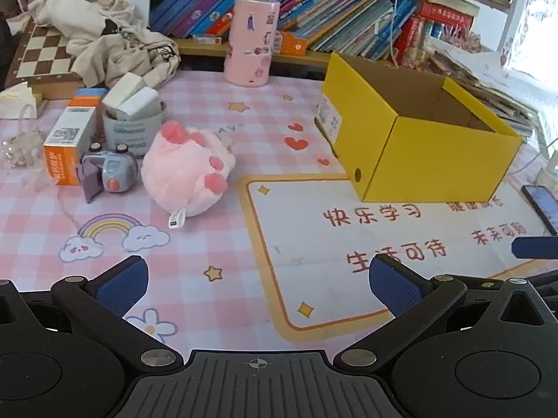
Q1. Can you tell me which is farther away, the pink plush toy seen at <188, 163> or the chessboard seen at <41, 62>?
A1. the chessboard

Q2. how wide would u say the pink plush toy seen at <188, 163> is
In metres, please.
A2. 0.081 metres

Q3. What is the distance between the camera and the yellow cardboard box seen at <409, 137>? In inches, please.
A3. 13.7 inches

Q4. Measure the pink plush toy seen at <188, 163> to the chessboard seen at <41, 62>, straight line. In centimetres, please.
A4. 38.1 centimetres

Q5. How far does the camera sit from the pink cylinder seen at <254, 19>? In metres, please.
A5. 0.552 metres

